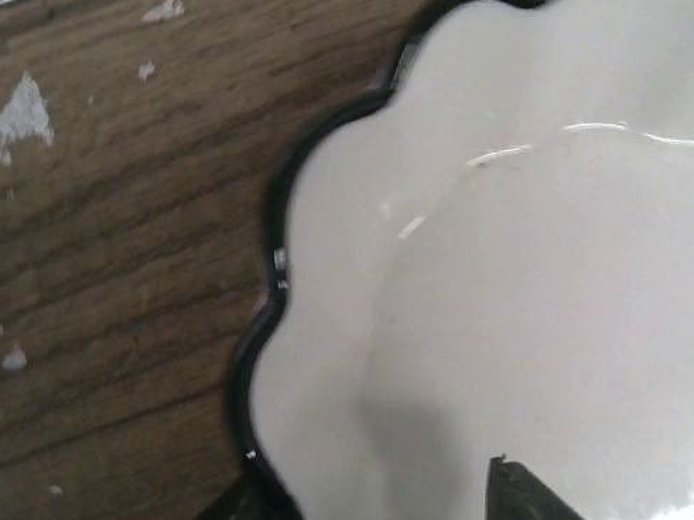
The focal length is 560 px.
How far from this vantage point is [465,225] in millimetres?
124

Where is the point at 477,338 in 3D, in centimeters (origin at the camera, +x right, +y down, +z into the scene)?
(2.8, 1.7, 11.8)

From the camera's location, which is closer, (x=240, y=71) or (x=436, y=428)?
(x=436, y=428)

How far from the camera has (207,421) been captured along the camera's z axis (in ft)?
0.396

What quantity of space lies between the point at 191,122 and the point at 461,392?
3.50 inches

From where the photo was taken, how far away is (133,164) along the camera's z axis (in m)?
0.135

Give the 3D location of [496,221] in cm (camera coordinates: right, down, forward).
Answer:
(3.4, -0.9, 12.4)

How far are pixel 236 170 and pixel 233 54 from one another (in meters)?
0.030

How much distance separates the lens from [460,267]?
12.3 cm

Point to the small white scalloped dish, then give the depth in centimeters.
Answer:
(587, 320), 11.7 centimeters

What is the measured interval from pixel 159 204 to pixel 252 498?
78mm

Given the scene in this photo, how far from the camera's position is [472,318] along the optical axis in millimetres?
120

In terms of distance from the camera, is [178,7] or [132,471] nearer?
[132,471]

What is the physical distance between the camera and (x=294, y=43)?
13.9 cm

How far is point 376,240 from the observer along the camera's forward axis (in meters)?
0.125

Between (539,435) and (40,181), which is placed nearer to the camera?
(539,435)

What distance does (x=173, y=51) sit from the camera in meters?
0.141

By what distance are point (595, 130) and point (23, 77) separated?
0.137 meters
